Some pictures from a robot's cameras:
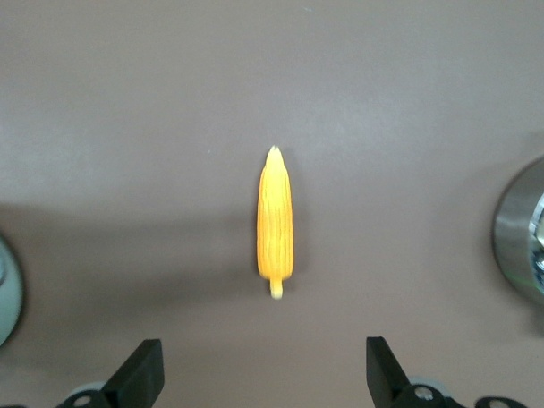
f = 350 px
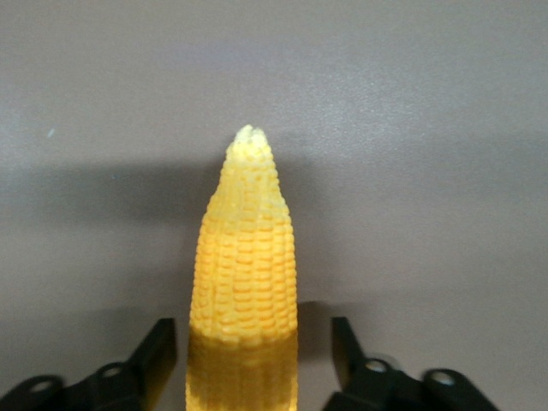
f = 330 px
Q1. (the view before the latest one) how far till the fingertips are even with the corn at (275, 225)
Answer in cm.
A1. 30.3

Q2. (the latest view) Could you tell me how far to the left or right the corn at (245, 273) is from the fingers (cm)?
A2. 0.1 left

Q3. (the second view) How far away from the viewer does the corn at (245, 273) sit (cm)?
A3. 12.5

